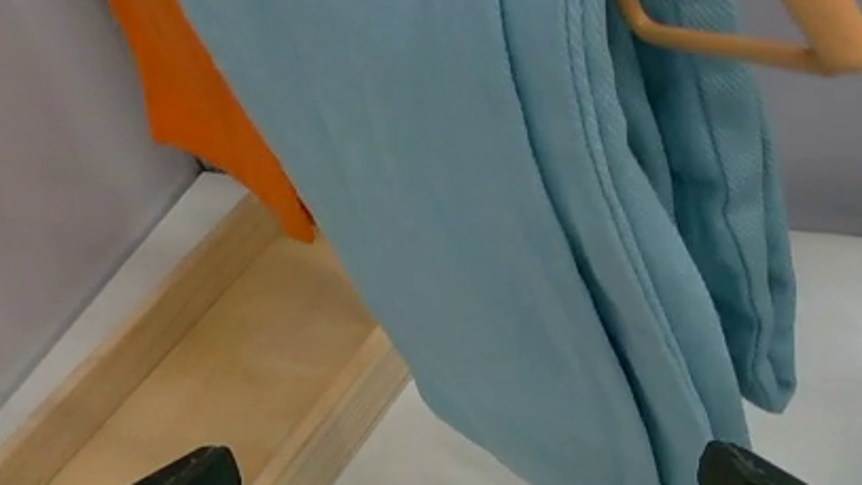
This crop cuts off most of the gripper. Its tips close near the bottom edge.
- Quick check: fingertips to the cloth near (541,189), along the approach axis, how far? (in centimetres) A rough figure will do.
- The cloth near (541,189): 9 centimetres.
